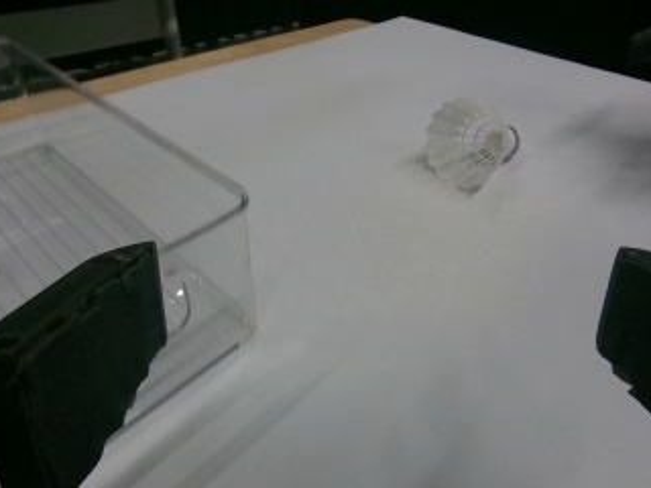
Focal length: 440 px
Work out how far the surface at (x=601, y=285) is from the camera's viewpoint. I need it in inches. 9.9 in
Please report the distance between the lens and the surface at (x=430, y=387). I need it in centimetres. 19.7 cm
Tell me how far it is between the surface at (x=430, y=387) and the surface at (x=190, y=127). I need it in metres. 0.285 m
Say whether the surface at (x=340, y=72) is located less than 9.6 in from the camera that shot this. No
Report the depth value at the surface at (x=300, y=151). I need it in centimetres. 35.0 cm
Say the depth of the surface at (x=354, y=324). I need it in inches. 8.8 in
